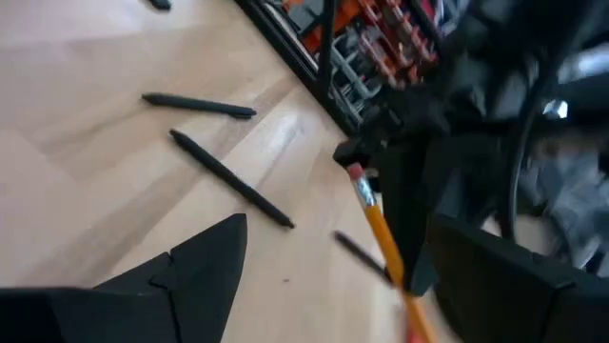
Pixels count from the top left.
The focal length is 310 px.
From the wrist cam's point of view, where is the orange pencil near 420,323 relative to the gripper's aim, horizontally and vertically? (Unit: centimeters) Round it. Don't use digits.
five centimetres right, then seven centimetres down
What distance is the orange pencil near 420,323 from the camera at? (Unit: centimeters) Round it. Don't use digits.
sixteen centimetres
